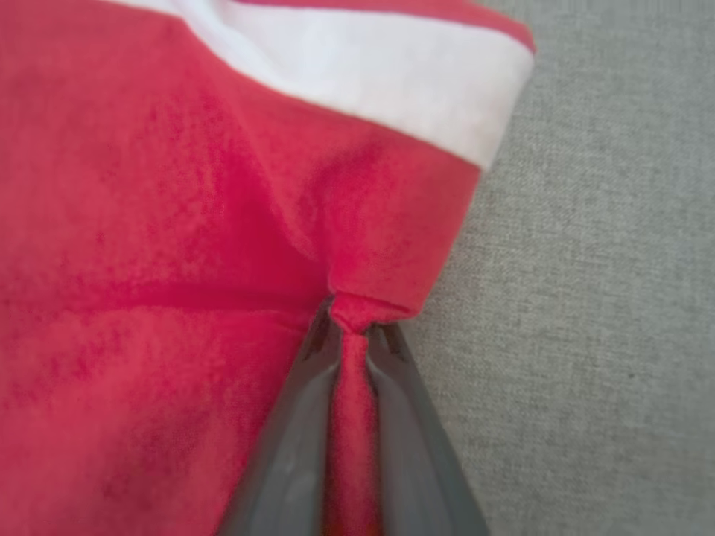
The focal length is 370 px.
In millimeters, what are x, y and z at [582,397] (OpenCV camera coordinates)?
(62, 35, 94)

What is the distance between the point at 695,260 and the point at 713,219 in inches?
0.53

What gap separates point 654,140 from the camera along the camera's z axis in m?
0.104

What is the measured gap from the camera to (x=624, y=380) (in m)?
0.094

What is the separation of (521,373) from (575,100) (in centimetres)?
8.2

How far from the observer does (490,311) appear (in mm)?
100

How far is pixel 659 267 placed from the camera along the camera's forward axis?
98 mm

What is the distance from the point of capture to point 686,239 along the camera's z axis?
9.8 centimetres

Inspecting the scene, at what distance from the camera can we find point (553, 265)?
0.100 m

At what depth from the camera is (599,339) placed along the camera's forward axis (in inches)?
3.78

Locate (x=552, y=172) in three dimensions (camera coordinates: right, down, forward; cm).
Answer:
(5.6, -2.8, 10.5)

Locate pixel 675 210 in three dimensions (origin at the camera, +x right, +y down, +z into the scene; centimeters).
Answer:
(9.1, -1.7, 10.0)

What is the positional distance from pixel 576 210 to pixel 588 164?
0.57 inches

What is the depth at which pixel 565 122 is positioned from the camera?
108mm

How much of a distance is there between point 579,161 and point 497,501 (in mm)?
99

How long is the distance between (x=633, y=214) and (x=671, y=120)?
3.2 cm

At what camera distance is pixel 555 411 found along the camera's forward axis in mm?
94

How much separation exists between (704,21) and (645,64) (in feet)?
0.092
